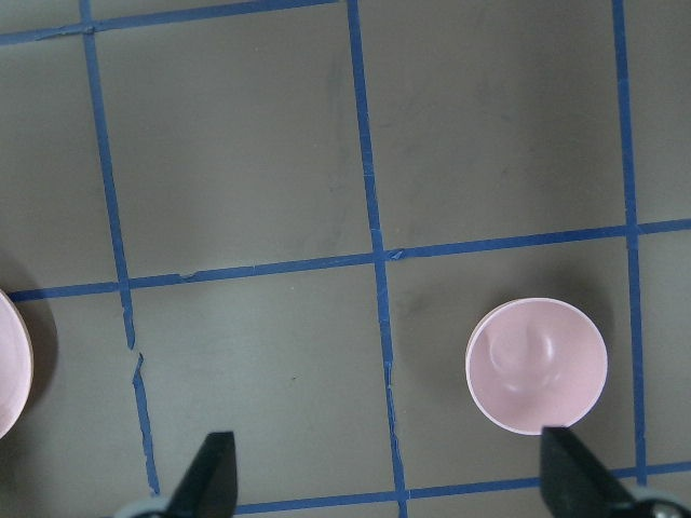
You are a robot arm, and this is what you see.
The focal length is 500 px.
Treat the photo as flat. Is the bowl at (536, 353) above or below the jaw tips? above
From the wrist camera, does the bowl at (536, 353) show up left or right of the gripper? right
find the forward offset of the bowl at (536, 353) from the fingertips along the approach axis approximately 302 mm
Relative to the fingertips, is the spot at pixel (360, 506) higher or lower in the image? lower
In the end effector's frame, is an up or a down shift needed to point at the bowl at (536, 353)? down
